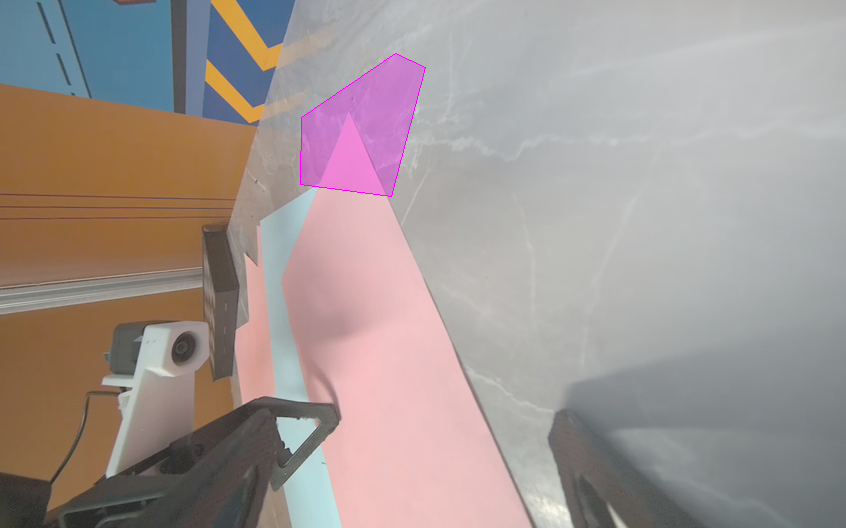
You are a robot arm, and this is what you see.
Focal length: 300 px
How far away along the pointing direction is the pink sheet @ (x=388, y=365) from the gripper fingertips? 69 mm
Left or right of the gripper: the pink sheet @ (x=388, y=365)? left
